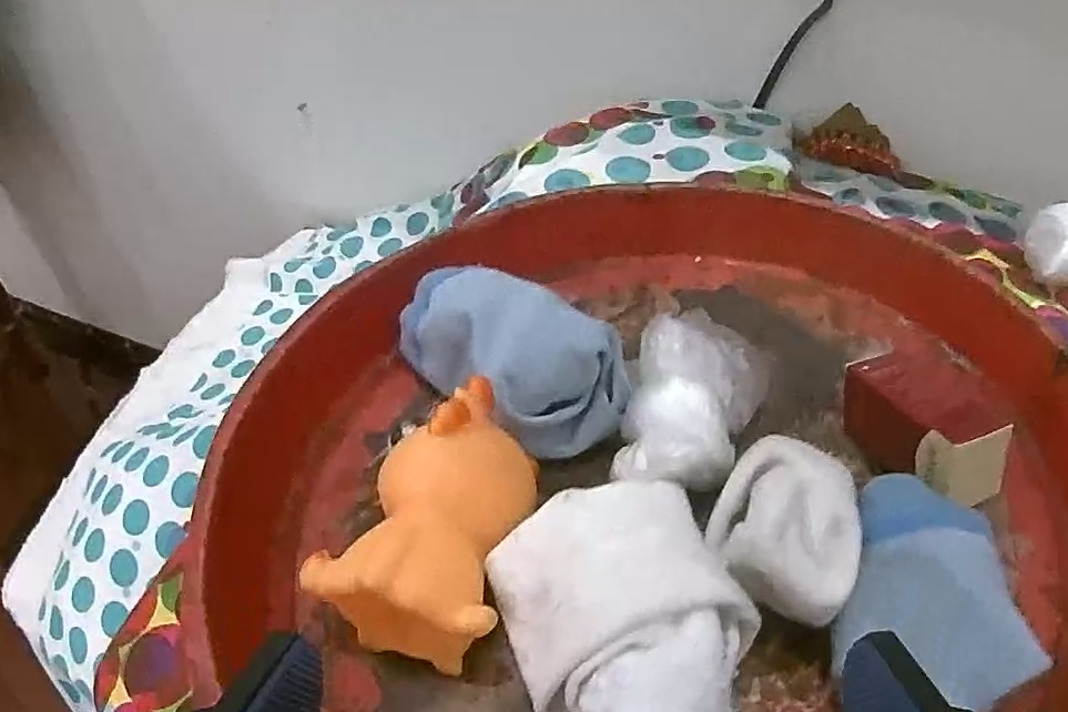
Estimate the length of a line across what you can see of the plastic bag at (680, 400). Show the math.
Real size ≈ 3.9 cm
Opposite edges: (635, 389), (751, 417)
Size in the image = √((751 − 635)² + (417 − 389)²) = 119 px
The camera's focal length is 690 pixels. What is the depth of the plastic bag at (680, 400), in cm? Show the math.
Depth = focal length × real size / size in the image = 690 × 3.9 / 119 = 22.6 cm
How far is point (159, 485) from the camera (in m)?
0.384
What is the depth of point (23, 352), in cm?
108.3
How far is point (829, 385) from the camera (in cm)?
26.4
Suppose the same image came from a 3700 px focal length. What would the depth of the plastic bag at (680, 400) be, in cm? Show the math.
Depth = focal length × real size / size in the image = 3700 × 3.9 / 119 = 121.3 cm
